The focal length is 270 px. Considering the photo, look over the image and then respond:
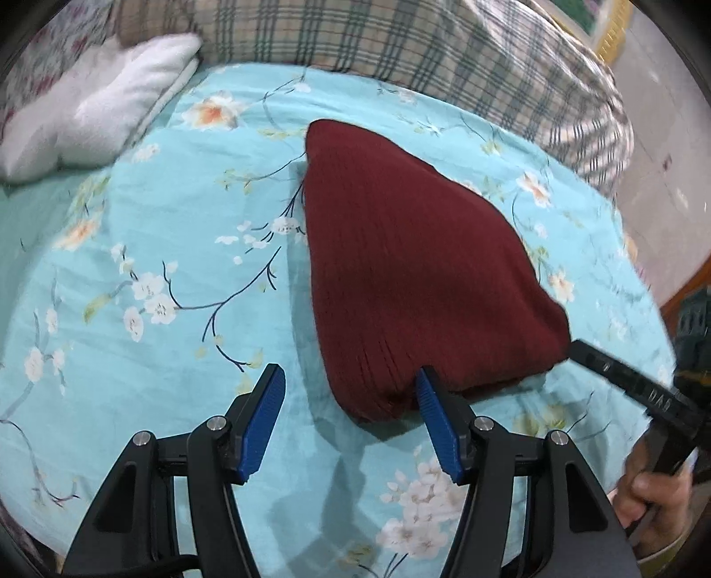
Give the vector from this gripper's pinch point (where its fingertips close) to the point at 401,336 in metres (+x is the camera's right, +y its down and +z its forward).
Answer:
(0.026, -0.016, 0.008)

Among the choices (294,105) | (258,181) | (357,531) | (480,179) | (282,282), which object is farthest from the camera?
(480,179)

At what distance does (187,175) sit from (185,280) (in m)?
0.122

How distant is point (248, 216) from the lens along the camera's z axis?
0.217 metres

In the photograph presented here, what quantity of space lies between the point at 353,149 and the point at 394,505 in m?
0.254

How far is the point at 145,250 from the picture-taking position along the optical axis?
166 millimetres

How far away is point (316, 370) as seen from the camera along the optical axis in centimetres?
16.9

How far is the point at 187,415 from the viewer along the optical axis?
0.422ft

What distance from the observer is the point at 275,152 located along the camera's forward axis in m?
0.268

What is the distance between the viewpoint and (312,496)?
0.411 ft

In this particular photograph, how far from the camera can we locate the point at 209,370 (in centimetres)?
14.7

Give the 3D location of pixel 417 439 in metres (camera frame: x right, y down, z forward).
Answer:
(0.044, 0.090, 0.160)

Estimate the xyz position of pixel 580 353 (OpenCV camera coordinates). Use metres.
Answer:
(0.181, 0.042, 0.158)

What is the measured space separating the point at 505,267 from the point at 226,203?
0.242 meters

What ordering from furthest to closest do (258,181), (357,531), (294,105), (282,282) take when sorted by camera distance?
(294,105) > (258,181) > (282,282) > (357,531)

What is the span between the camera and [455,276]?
0.160m

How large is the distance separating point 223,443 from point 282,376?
50 mm

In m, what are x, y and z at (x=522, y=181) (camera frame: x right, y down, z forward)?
(0.325, -0.224, 0.411)

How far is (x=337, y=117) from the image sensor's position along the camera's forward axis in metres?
0.330

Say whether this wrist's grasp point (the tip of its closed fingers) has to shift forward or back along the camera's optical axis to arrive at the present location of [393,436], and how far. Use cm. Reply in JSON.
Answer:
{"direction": "forward", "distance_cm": 2.7}

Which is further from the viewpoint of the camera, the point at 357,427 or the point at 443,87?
the point at 443,87

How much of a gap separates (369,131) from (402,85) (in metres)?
0.303

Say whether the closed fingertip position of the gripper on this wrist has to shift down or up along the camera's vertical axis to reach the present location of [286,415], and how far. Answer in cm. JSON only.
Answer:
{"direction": "down", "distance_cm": 3.3}

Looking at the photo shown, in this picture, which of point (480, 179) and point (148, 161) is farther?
point (480, 179)

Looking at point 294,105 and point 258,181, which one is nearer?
point 258,181

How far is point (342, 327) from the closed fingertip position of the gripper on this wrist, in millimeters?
25

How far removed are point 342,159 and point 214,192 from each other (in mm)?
122
